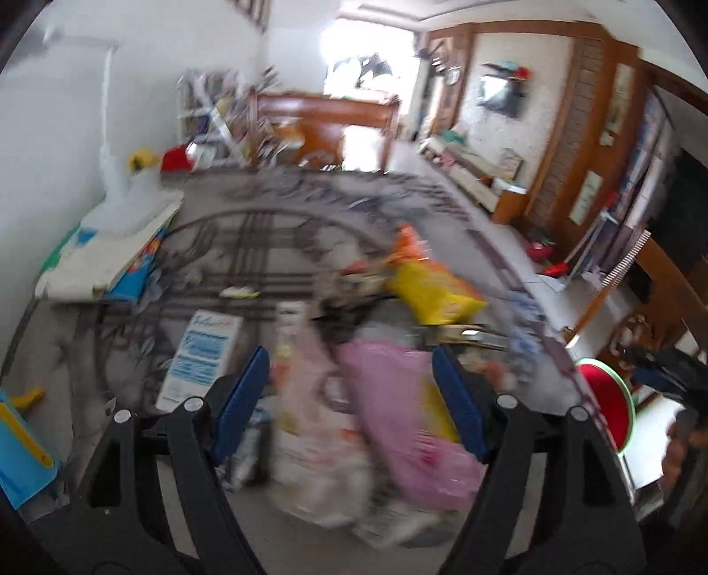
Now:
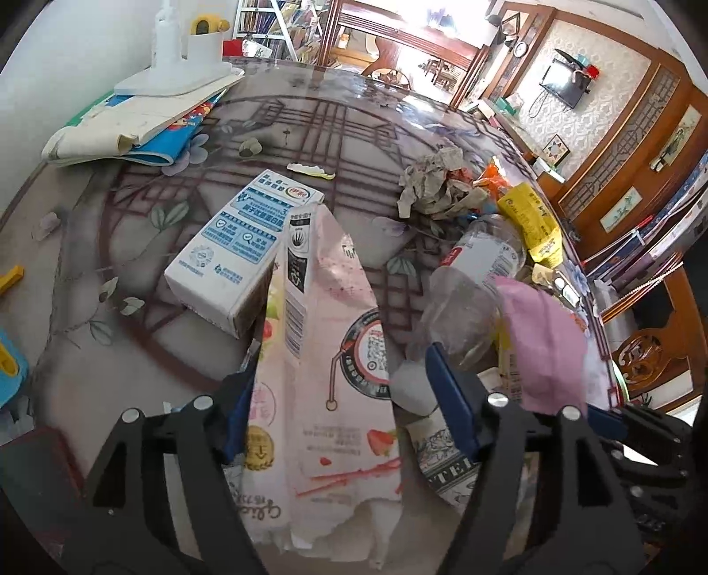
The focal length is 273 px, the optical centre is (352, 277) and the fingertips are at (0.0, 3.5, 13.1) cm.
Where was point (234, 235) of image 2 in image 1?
[190, 370]
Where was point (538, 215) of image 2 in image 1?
[418, 292]
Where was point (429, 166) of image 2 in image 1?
[326, 268]
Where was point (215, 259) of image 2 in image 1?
[183, 390]
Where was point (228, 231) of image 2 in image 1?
[186, 368]
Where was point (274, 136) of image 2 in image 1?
[210, 263]
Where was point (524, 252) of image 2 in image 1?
[417, 325]
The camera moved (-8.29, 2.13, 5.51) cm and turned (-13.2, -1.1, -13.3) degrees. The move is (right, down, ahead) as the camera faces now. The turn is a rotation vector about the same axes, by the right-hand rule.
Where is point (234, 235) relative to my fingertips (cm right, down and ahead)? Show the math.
Match in image 1: (190, 370)
Lens distortion: too large to triangulate
Depth by eye ≈ 14.8 cm
Right of the camera ≈ -6.9 cm
Down from the camera ≈ -2.4 cm
Offset = (right, down, depth) − fingertips = (-6.9, -2.4, 14.8) − (0.0, 3.5, 13.1) = (-6.9, -5.9, 1.7) cm
Would the fingertips close on that exact spot? no
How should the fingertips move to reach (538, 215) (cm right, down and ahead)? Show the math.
Match in image 1: (418, 292)
Lens distortion: too large to triangulate
Depth by eye ≈ 18.4 cm
Right of the camera ≈ 15.5 cm
Down from the camera ≈ -5.1 cm
Offset = (right, down, depth) − fingertips = (15.5, -5.1, 18.4) − (0.0, 3.5, 13.1) = (15.5, -8.6, 5.3) cm
Would the fingertips close on that exact spot? no
